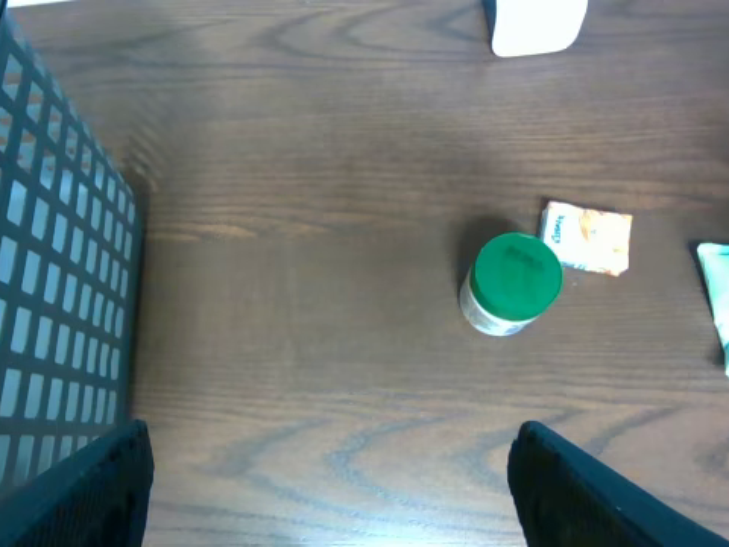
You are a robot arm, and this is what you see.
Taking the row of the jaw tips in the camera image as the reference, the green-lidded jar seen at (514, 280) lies above it.
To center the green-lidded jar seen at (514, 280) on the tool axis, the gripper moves 14.1 cm right and 9.6 cm down.
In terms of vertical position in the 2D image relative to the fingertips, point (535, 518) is further down.
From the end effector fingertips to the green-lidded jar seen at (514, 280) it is 31.1 cm.
